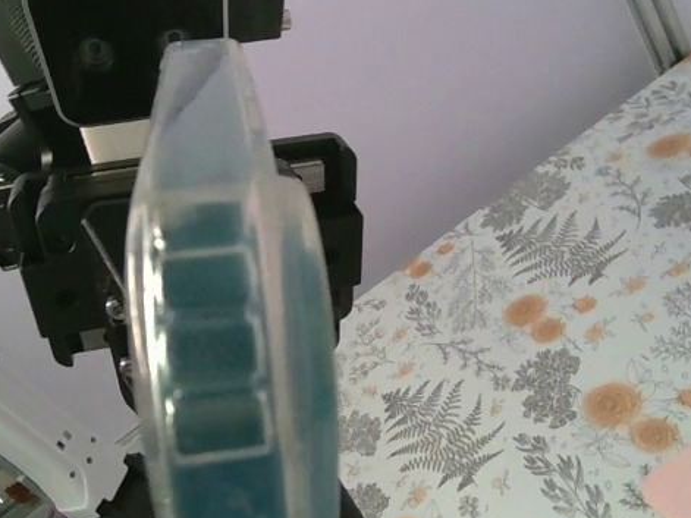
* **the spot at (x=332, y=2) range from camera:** 73.0 cm.
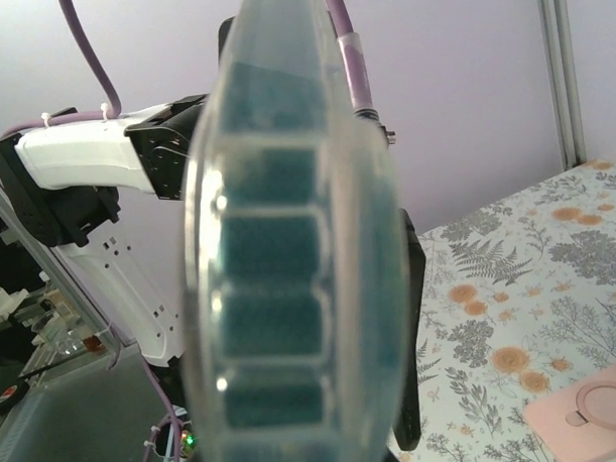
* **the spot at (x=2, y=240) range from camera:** 88.7 cm.
